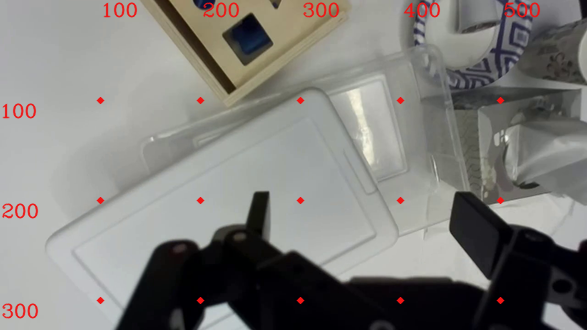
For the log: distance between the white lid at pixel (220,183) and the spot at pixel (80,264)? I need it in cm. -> 17.3 centimeters
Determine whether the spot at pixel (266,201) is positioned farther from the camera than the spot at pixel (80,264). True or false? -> false
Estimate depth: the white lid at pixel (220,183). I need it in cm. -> 34.4 centimeters
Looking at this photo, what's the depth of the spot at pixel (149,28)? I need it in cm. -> 42.1 centimeters
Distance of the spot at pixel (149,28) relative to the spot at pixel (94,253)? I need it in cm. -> 27.6 centimeters
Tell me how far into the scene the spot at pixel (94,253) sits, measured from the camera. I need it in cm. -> 35.3 centimeters
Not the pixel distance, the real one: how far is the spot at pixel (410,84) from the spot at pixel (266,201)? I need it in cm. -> 38.5 centimeters
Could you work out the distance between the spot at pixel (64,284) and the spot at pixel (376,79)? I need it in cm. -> 54.6 centimeters
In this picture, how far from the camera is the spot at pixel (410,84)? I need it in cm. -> 46.6 centimeters
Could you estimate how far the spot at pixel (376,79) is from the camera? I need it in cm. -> 46.3 centimeters
